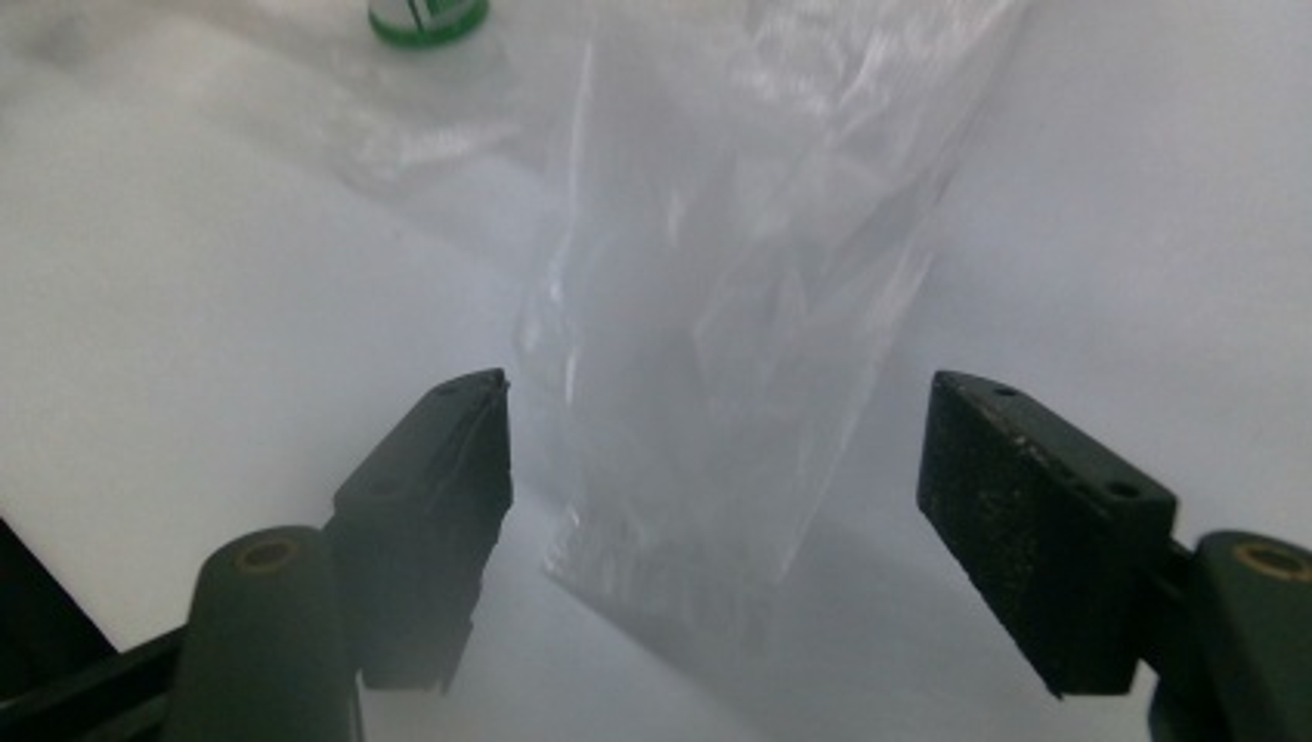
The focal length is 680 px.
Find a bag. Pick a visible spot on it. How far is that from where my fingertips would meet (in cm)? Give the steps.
Where the fingertips would meet: at (708, 409), depth ≈ 11.2 cm
Bag: at (728, 357), depth ≈ 15.3 cm
Forward = object depth - fingertip depth = 15.3 - 11.2 = 4.1 cm
Right of the fingertips ≈ 0.8 cm
Down from the fingertips ≈ -0.9 cm
Distance = sqrt(forward^2 + right^2 + down^2) = sqrt(4.1^2 + 0.8^2 + (-0.9)^2) = 4.3 cm
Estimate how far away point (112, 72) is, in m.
0.214
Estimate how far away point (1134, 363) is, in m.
0.148
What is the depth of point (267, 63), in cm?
21.3
